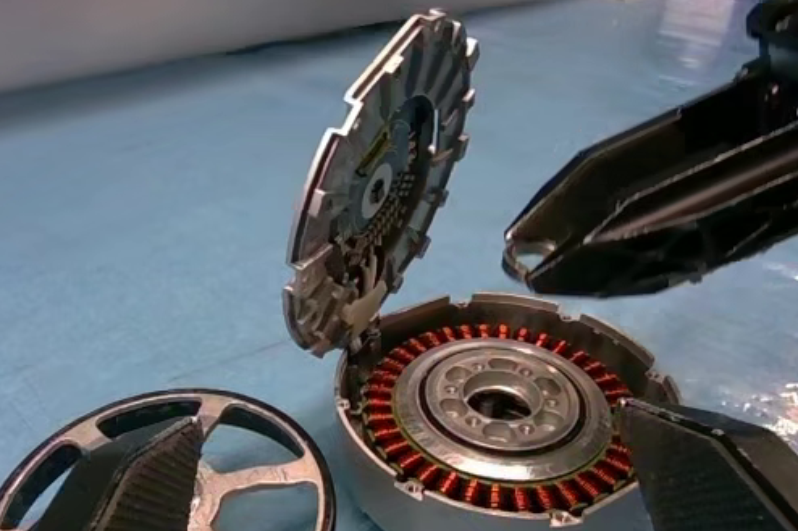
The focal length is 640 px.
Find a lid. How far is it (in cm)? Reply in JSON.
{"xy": [378, 173], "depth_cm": 13.9}
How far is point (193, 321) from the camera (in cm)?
23.1
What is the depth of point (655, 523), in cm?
9.4
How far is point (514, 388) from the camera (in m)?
0.175
